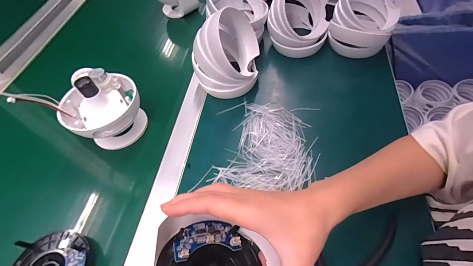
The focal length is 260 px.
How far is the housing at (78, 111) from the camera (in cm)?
42.4
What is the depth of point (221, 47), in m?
0.416
